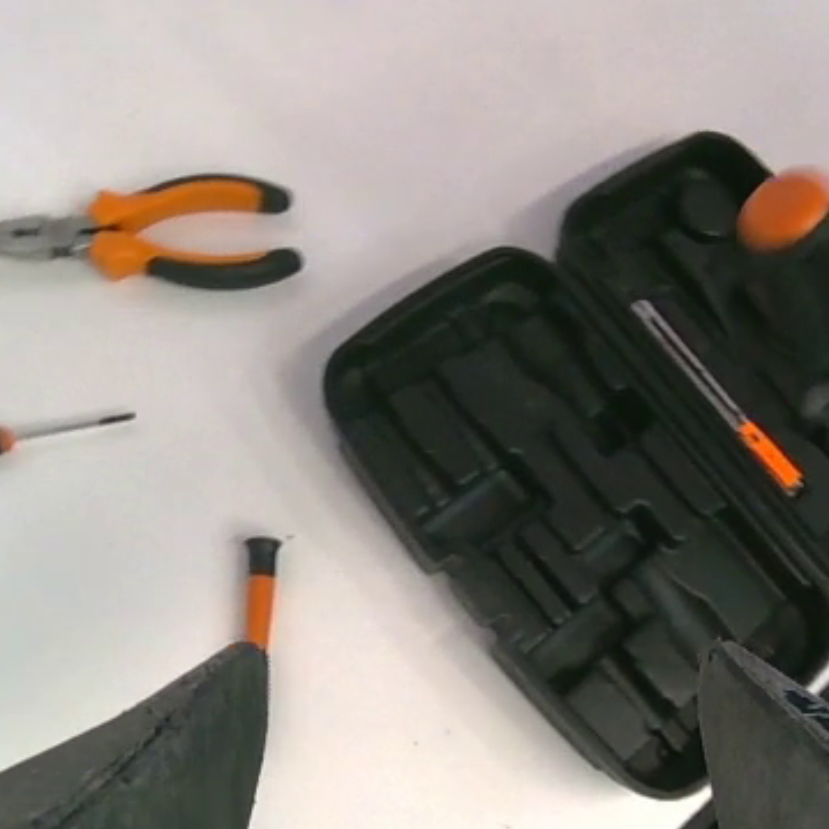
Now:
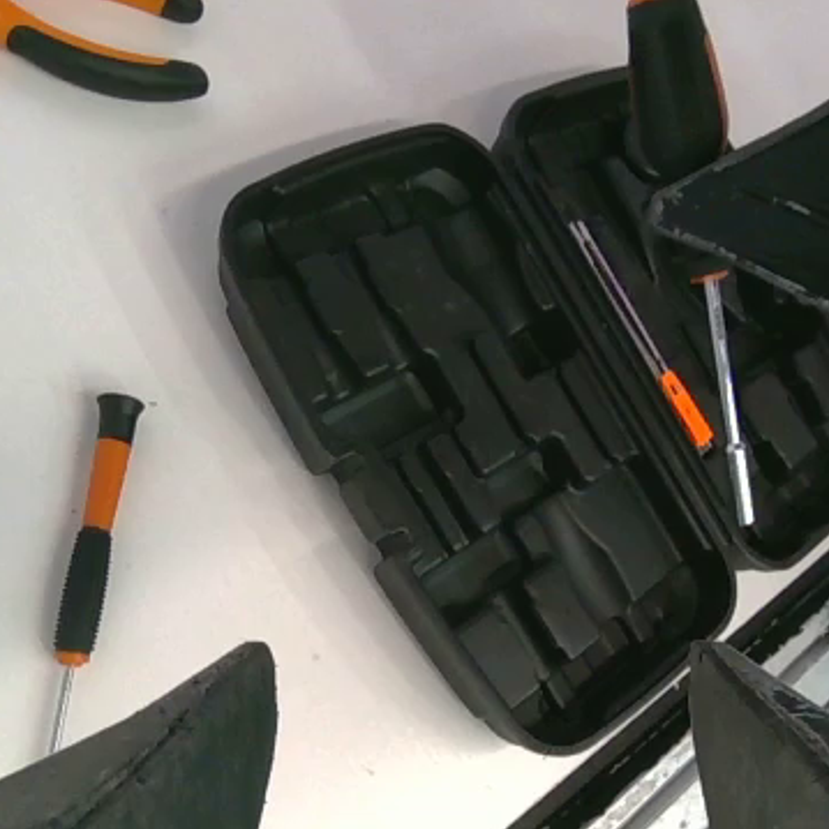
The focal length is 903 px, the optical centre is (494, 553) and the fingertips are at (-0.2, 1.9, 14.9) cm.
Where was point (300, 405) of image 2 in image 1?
[403, 521]
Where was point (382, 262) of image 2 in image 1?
[463, 380]
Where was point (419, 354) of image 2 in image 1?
[505, 454]
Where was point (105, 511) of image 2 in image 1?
[260, 634]
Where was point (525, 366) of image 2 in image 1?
[605, 444]
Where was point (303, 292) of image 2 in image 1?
[397, 421]
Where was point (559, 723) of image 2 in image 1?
[681, 767]
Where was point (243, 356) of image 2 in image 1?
[358, 485]
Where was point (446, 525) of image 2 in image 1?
[547, 602]
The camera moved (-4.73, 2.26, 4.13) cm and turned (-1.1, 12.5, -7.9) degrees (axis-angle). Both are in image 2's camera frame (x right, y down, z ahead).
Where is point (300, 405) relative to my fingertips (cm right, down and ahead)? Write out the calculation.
In image 1: (403, 521)
Lens distortion: small
Without the rotation = (403, 521) rotated by (1.1, -12.5, 7.9) degrees = (203, 475)
Parallax in x = 203 - 300 = -97 px
Pixels from centre = 203 - 494 = -291 px
Depth = (focal length * move right - pixels from centre * move ahead) / parallax = (903 * (-4.73) - (-291) * 4.13) / (-97) = (-4271.19 - (-1201.83)) / (-97) = -3069.36 / (-97) = 31.6 cm
Right of the camera = (x - centre x) * depth / focal length = (300 - 494) * 31.6 / 903 = -6.8 cm
Down from the camera = (y - centre y) * depth / focal length = (405 - 553) * 31.6 / 903 = -5.2 cm
From the fingertips = (right, down, depth) - fingertips = (-6.8, -5.2, 31.6) - (-0.2, 1.9, 14.9) = (-6.6, -7.1, 16.7) cm
Between the fingers? no
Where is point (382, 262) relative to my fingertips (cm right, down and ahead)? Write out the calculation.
In image 1: (463, 380)
Lens distortion: small
Without the rotation = (463, 380) rotated by (1.1, -12.5, 7.9) degrees = (288, 340)
Parallax in x = 288 - 382 = -94 px
Pixels from centre = 288 - 494 = -206 px
Depth = (focal length * move right - pixels from centre * move ahead) / parallax = (903 * (-4.73) - (-206) * 4.13) / (-94) = (-4271.19 - (-850.78)) / (-94) = -3420.41 / (-94) = 36.4 cm
Right of the camera = (x - centre x) * depth / focal length = (382 - 494) * 36.4 / 903 = -4.5 cm
Down from the camera = (y - centre y) * depth / focal length = (262 - 553) * 36.4 / 903 = -11.7 cm
From the fingertips = (right, down, depth) - fingertips = (-4.5, -11.7, 36.4) - (-0.2, 1.9, 14.9) = (-4.3, -13.6, 21.5) cm
Between the fingers? no
